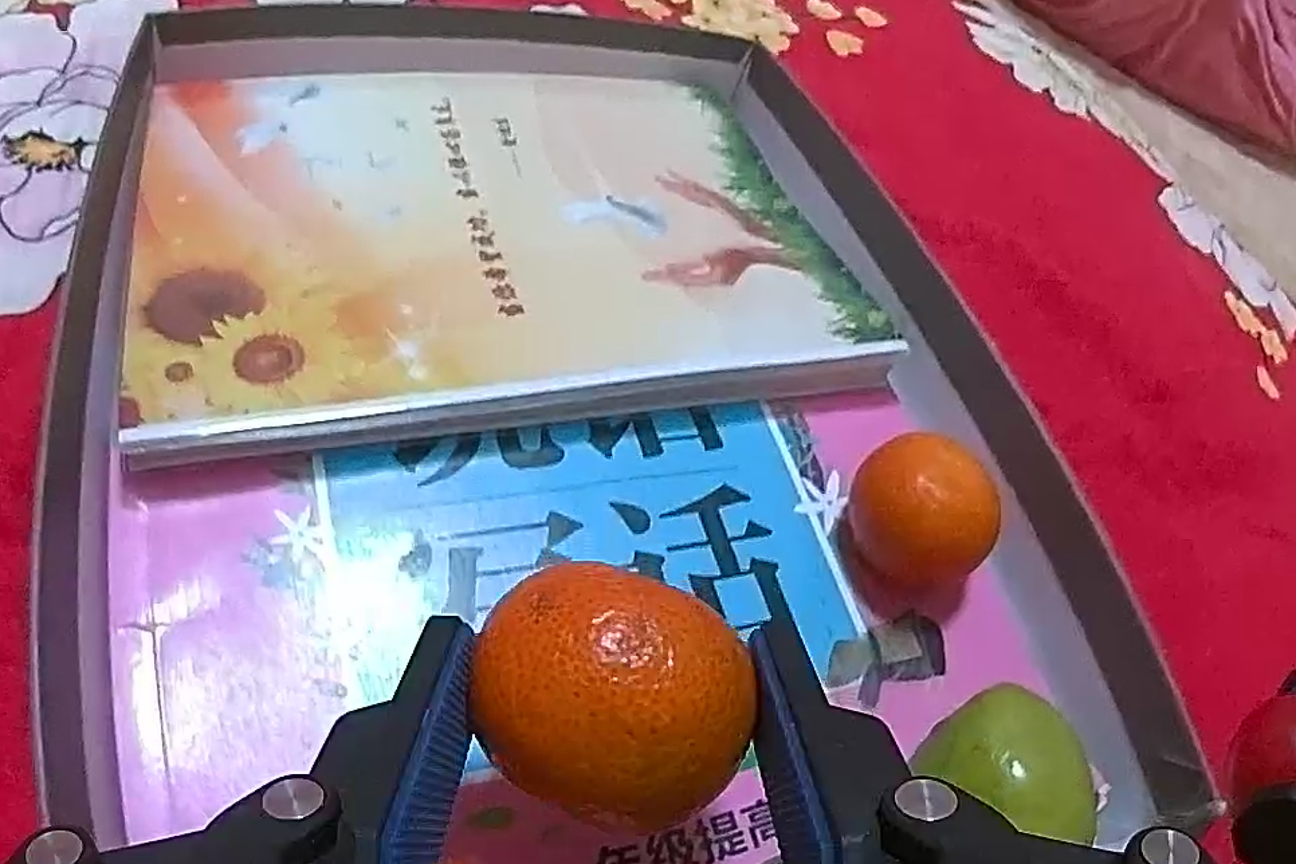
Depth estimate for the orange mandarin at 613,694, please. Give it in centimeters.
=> 10.0 cm
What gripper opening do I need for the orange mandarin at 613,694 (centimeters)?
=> 3.9 cm
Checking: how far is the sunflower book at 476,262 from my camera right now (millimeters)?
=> 208 mm
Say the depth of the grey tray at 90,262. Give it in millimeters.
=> 159 mm
